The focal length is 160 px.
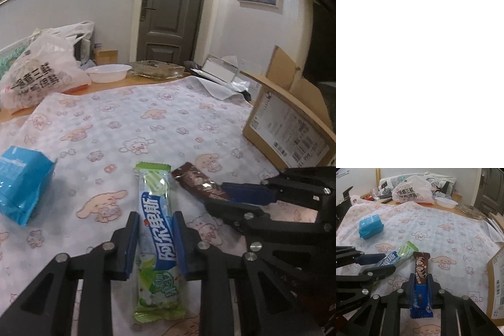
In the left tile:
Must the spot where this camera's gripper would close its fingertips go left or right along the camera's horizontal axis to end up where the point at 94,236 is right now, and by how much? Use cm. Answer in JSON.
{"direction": "left", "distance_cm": 4.7}

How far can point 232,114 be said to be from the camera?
32.6 centimetres

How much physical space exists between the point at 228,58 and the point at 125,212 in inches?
19.16

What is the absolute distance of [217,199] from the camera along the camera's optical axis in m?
0.132

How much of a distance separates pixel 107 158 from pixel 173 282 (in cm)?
14.2

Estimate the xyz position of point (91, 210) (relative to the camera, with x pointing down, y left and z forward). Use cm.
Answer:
(3.7, 6.6, 12.3)

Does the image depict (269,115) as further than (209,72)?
No

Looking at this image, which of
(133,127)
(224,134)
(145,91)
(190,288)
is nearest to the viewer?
(190,288)

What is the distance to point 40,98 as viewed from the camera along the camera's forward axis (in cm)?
24.9

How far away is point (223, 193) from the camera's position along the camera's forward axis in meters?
0.142

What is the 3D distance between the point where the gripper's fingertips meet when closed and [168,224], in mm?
19

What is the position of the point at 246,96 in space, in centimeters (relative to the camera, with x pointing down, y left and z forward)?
(-22.5, -25.3, 42.2)

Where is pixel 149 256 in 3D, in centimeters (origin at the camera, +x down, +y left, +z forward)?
(6.0, 1.2, 9.5)

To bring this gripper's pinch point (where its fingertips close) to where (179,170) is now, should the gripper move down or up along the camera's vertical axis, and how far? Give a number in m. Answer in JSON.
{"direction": "up", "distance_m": 0.038}

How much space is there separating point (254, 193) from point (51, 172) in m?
0.183

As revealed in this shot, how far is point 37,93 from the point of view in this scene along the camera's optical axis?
0.232 metres

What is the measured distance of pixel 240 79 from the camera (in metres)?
0.546

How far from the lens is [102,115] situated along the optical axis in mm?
238

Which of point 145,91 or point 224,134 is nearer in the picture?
point 224,134

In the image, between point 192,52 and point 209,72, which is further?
point 192,52

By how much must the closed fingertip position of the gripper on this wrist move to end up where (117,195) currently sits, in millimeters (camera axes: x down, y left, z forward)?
(-15, 37, 11)

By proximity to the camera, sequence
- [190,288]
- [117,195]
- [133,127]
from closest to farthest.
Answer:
[190,288]
[117,195]
[133,127]

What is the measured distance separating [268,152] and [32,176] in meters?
0.305

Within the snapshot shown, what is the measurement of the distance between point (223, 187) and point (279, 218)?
0.091 meters

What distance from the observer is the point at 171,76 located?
1.463ft

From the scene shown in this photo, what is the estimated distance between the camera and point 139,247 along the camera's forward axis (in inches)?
3.98

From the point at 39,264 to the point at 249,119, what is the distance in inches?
12.98
